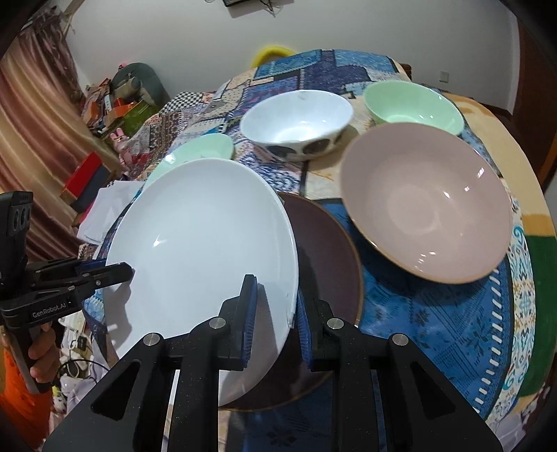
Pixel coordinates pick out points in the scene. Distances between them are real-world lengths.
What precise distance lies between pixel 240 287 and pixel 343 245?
0.262 feet

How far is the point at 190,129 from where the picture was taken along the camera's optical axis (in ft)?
1.887

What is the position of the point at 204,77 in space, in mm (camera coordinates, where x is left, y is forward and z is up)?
(523, 1274, 1176)

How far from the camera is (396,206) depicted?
0.177 m

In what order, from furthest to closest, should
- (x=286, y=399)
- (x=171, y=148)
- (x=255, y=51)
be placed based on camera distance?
(x=255, y=51), (x=171, y=148), (x=286, y=399)

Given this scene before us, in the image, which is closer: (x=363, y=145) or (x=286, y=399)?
(x=286, y=399)

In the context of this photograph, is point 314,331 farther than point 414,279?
No

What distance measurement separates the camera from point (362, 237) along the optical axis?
0.555 feet

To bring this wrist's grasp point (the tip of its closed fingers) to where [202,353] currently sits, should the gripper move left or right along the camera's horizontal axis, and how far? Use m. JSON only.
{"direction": "left", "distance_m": 0.025}

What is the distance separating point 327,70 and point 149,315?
705 millimetres

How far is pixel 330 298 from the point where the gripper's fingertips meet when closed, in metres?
0.042

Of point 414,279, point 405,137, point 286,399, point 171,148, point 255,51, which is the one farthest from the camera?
point 255,51

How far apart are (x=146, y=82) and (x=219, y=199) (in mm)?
1757

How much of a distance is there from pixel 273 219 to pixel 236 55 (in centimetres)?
159.0

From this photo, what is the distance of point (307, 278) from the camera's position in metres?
0.155

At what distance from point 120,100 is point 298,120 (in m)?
1.712

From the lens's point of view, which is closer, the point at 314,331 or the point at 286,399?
the point at 314,331

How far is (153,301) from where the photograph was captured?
0.161 metres

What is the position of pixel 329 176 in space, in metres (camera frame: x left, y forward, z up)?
(-0.059, 0.214, 0.057)

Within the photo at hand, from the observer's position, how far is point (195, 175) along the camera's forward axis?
0.174 meters

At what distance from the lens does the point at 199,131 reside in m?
0.563

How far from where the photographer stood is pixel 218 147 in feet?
1.098

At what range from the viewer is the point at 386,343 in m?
0.067

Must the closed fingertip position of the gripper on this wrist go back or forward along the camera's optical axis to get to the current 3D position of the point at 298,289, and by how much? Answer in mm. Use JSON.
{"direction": "back", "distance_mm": 24}

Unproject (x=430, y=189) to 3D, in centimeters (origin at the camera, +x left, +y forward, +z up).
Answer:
(-16.1, 17.5, 4.2)

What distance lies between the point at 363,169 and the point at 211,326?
0.166 m

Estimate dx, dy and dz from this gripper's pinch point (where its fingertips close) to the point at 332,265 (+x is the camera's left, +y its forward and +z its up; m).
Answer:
(-0.042, 0.022, 0.012)
